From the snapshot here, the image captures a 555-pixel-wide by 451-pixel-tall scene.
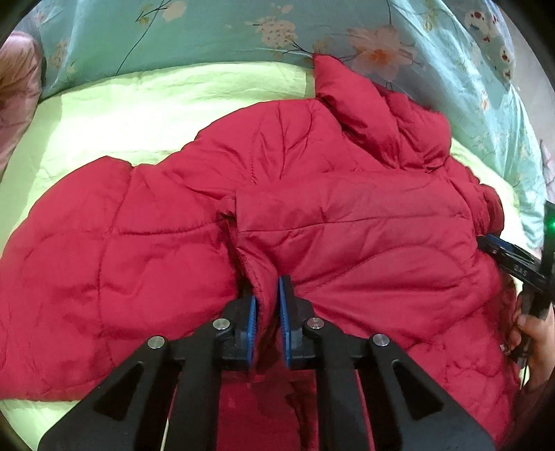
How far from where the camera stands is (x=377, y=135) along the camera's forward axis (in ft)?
0.662

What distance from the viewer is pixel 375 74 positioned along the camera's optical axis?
229 mm

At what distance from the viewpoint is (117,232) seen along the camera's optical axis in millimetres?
95

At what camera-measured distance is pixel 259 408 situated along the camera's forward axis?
83 mm

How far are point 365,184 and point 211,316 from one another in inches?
4.90

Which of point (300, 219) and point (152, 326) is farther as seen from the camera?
point (300, 219)

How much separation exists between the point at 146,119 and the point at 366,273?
0.254 m

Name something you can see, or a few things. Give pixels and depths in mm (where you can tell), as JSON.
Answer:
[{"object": "turquoise flowered quilt", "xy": [242, 31]}, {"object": "pink cloth", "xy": [17, 96]}, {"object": "lime-green sheet", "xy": [138, 115], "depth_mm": 188}, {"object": "red padded jacket", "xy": [312, 214], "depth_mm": 117}]

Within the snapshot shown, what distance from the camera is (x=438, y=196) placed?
0.143m

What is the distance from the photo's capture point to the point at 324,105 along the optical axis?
206mm

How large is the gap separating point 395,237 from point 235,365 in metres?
0.122

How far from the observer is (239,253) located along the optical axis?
10.4 centimetres

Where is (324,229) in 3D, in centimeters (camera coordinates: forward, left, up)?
(11.7, -3.2, -0.1)

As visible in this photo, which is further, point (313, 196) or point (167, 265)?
point (313, 196)

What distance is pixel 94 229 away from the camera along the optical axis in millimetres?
92

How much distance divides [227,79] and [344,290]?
0.847 ft

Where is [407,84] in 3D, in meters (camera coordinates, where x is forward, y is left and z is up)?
(0.229, -0.223, 0.230)

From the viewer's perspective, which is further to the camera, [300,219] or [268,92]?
[268,92]
